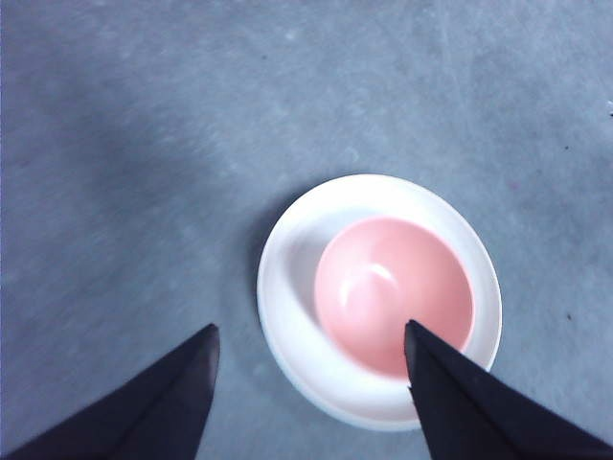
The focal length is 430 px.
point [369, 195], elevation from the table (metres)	0.016
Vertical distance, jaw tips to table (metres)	0.223
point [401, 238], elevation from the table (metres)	0.045
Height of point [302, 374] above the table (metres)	0.018
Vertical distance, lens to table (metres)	0.345
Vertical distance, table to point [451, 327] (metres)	0.047
